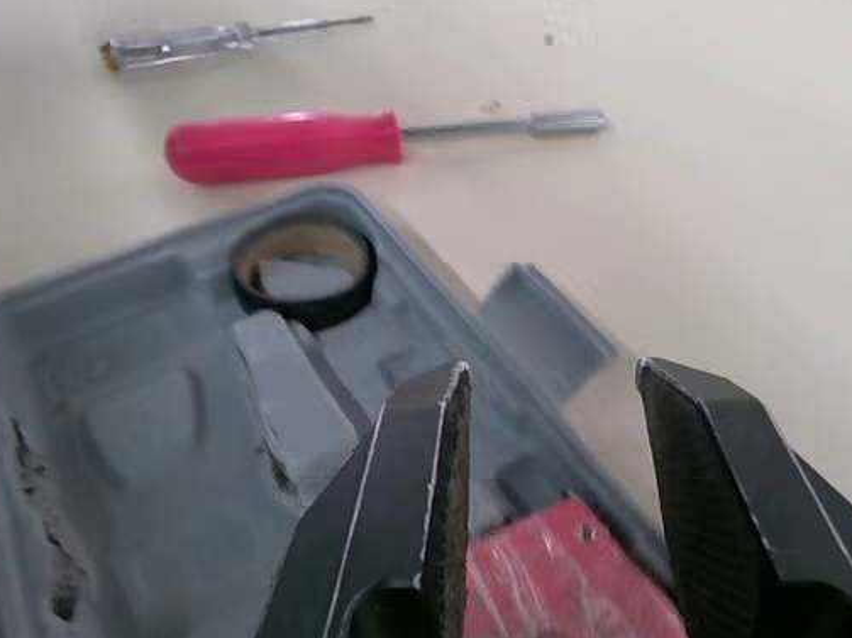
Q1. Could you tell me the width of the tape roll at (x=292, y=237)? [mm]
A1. 43 mm

